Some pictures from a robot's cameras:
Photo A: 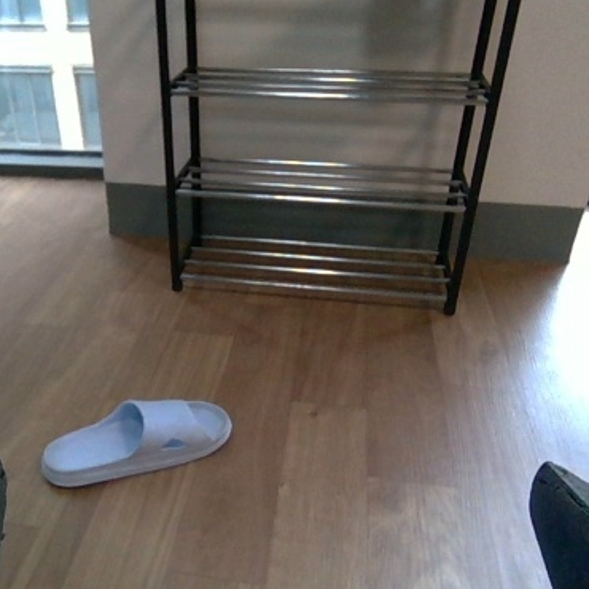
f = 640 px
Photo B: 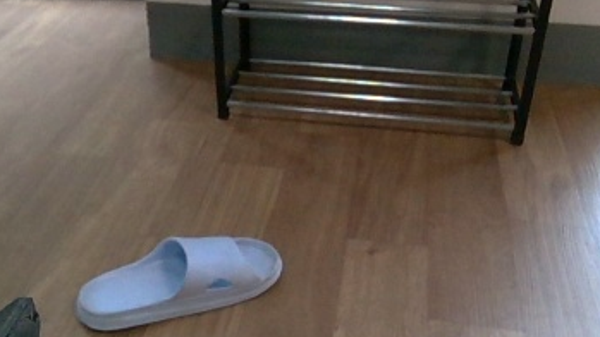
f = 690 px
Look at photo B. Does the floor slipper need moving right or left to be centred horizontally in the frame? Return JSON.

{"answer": "right"}

